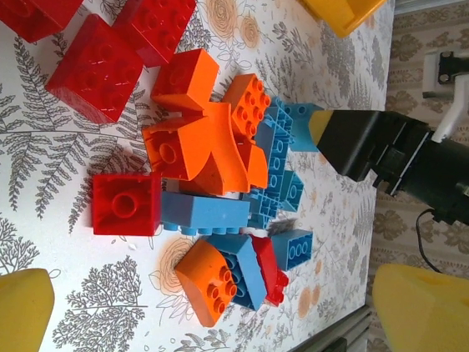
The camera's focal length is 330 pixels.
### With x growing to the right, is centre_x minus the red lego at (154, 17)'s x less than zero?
No.

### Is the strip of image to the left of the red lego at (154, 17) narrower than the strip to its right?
Yes.

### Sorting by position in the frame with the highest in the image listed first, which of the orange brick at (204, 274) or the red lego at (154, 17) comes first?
The red lego.

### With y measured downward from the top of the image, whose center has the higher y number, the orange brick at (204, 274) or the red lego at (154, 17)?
The orange brick.

